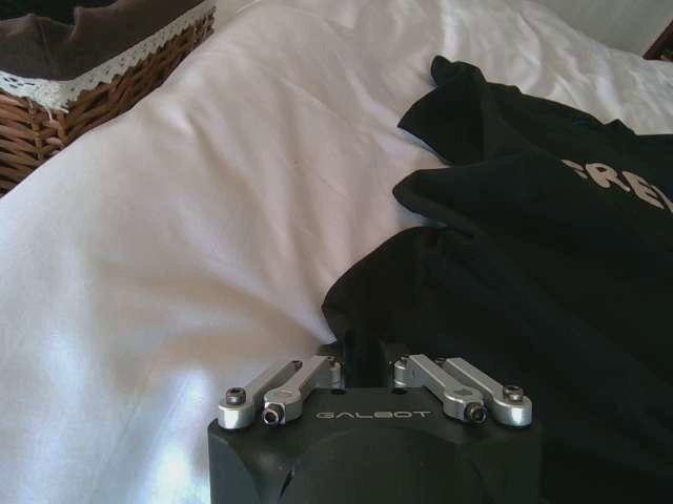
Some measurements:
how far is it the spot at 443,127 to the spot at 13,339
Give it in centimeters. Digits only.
35.7
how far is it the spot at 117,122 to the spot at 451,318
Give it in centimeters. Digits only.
21.1
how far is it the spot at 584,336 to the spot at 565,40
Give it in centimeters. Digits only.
110.0
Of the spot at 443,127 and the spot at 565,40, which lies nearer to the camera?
spot at 443,127
